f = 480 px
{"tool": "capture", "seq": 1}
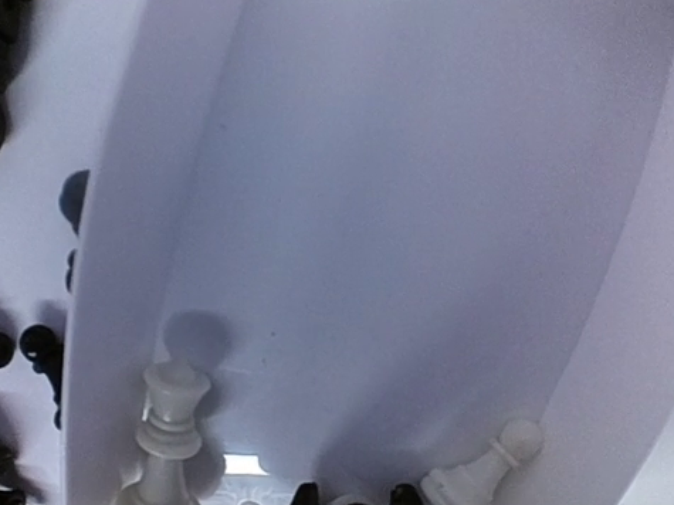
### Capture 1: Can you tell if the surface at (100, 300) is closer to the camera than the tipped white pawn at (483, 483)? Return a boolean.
true

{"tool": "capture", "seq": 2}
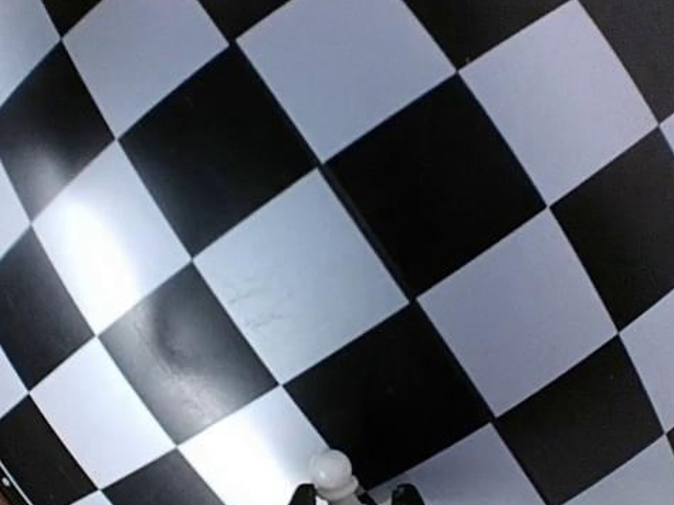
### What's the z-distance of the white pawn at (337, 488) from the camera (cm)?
8.7 cm

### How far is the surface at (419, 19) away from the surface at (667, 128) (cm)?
5.7 cm

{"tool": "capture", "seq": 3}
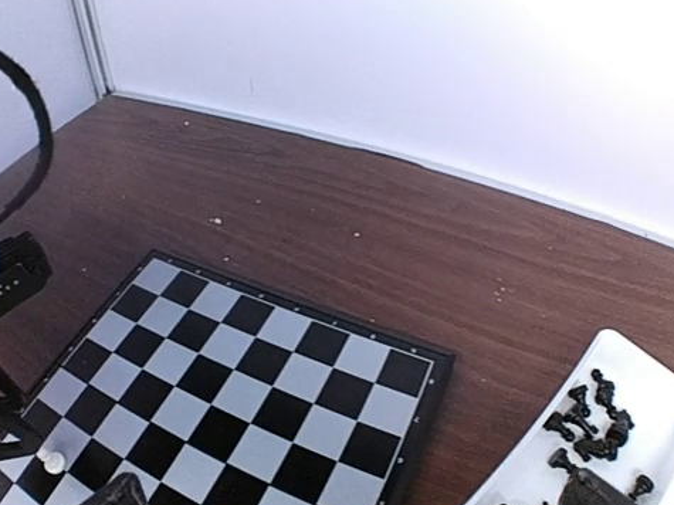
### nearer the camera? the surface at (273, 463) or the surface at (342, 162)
the surface at (273, 463)

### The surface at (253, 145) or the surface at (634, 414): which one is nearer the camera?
the surface at (634, 414)

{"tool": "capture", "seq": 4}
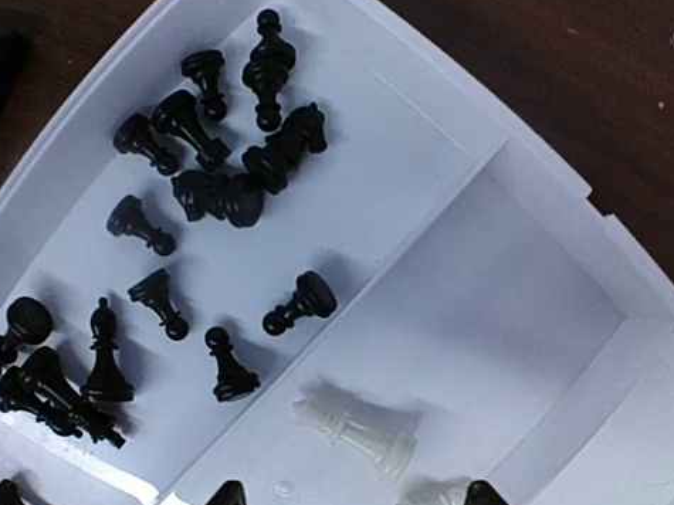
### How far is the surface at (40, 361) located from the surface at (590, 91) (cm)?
22.8 cm

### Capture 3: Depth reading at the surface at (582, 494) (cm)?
8.2 cm

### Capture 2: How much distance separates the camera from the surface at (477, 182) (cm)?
8.8 cm

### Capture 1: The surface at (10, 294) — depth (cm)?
8.8 cm

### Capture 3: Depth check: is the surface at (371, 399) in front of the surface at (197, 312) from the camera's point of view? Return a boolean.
true

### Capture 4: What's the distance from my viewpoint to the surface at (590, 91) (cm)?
16.0 cm

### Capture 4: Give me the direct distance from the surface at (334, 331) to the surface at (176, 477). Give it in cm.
8.1 cm

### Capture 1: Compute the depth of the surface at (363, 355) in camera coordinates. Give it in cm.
8.6 cm

